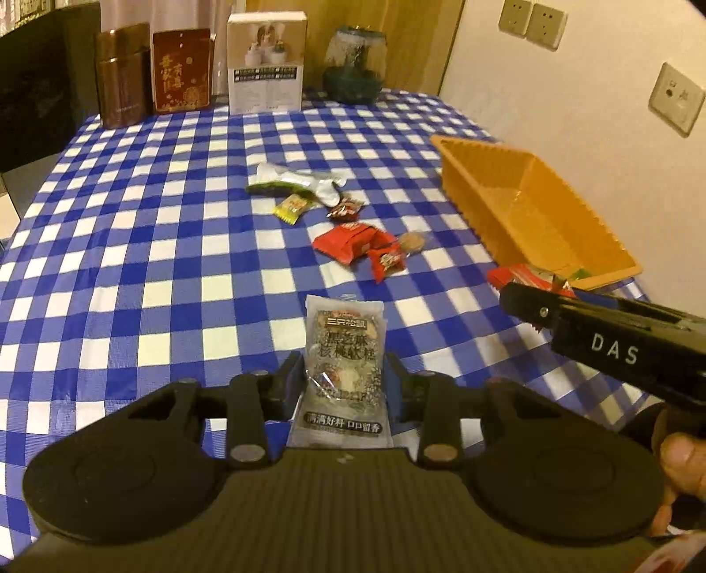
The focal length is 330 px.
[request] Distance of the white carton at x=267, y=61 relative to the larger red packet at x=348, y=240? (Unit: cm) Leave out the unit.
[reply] 39.8
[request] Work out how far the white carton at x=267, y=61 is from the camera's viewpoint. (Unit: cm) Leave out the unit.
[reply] 46.3
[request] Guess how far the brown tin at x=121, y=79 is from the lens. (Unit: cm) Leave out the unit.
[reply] 39.7
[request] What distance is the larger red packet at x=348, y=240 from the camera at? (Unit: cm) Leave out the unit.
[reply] 30.0
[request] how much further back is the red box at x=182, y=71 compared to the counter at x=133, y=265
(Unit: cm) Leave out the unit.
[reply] 17.8
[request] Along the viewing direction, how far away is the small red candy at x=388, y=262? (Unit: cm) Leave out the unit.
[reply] 29.9
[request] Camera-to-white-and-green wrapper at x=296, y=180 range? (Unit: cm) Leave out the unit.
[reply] 36.2
